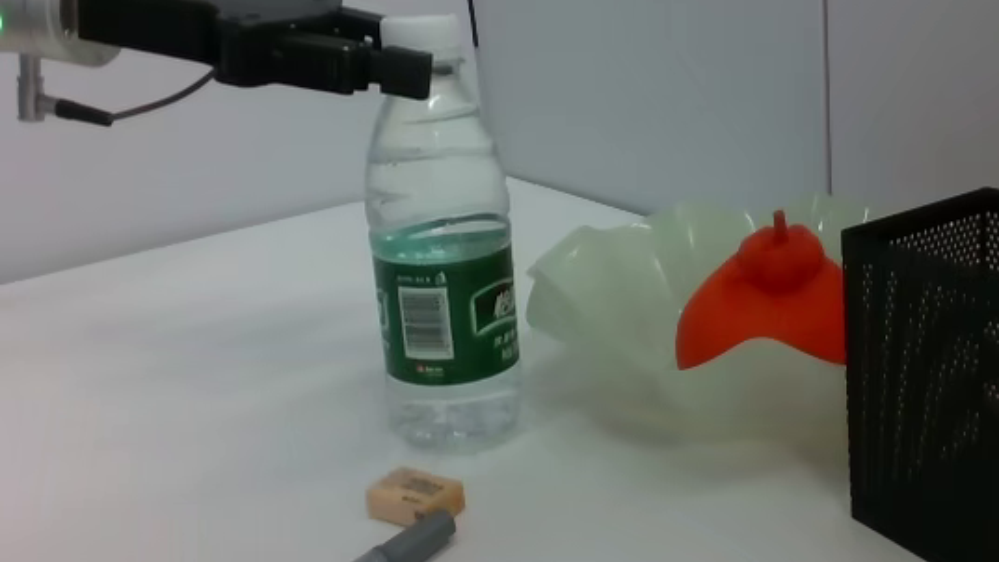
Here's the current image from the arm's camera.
Operator: Reading the photo as a north-up map, which of the eraser or the bottle at column 439, row 231 would you reach first when walking in from its northern edge?
A) the bottle
B) the eraser
Robot: A)
Operator: Using screen coordinates where y increases downward, is the dy needed to move a cursor from the bottle at column 439, row 231 to the eraser positive or negative?
A) negative
B) positive
Robot: B)
Operator: Which of the bottle at column 439, row 231 or the eraser would leave more free room in a box after being packed?
A) the eraser
B) the bottle
Robot: A)
